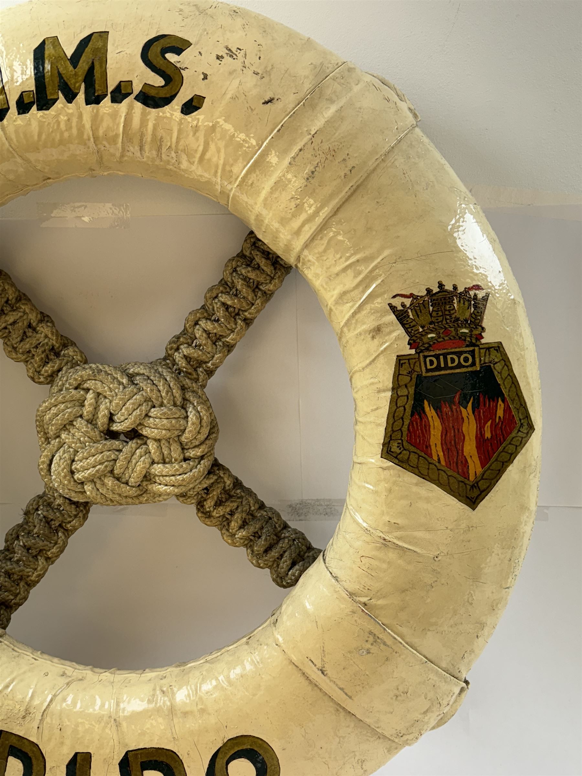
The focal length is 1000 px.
The naval crest badge seen at x=453, y=396 appears at a camera distance of 0.82 metres.
The camera is separated from the braided rope seen at x=227, y=309 by 0.93 metres.
Looking through the camera, the surface at x=142, y=564 is about 1.01 metres away.
The 3D distance between the braided rope seen at x=227, y=309 and the woven rope knot seen at x=125, y=435 comes to 0.15 metres.
From the lens, the surface at x=389, y=317 is about 0.83 metres away.
The camera is separated from the woven rope knot seen at x=125, y=435 by 0.92 metres.
